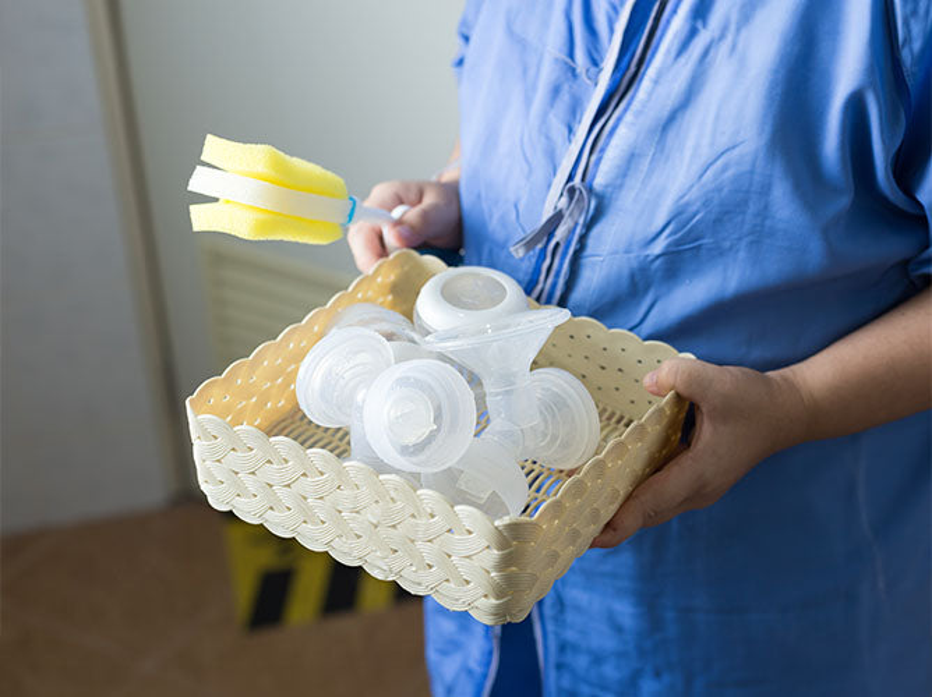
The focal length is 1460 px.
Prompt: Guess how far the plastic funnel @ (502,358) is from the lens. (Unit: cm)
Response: 71.3 centimetres

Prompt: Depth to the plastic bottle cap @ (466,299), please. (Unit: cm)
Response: 73.8 centimetres

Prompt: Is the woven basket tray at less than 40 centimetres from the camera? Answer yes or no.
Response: no

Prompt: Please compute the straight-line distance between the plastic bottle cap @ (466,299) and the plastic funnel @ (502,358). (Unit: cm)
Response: 4.3 centimetres

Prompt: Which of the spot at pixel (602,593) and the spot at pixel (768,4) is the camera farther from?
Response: the spot at pixel (602,593)

